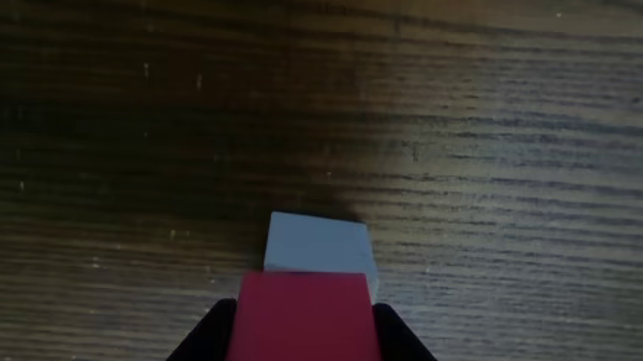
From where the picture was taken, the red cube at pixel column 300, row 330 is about 8 centimetres away.
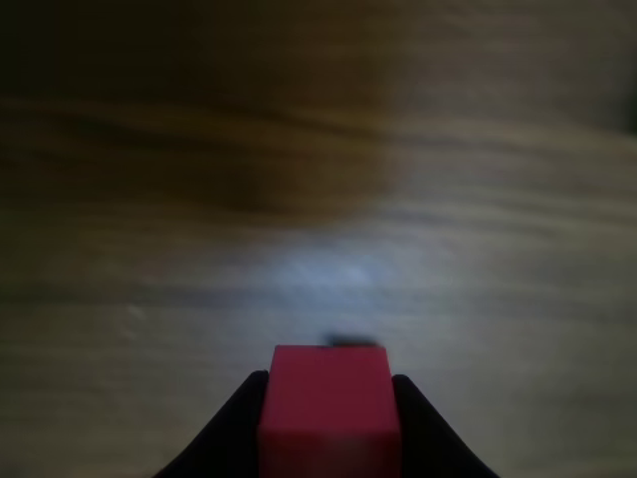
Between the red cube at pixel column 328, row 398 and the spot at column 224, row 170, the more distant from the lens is the spot at column 224, row 170.
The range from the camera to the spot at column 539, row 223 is 17 centimetres.
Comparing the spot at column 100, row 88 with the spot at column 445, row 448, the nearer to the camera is the spot at column 445, row 448.
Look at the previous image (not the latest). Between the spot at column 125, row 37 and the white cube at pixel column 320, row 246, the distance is 7 centimetres.
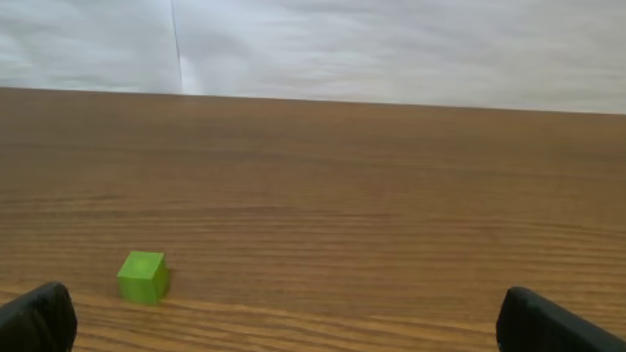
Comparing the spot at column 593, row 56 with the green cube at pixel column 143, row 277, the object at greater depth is the spot at column 593, row 56.
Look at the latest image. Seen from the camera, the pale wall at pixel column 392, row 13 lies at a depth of 57 centimetres.
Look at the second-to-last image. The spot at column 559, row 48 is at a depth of 16 centimetres.
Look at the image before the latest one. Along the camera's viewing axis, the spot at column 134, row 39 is 15 centimetres out.
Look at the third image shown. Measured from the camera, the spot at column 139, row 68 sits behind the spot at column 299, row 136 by 9 centimetres.
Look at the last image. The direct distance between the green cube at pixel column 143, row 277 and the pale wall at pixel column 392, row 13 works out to 45 centimetres.
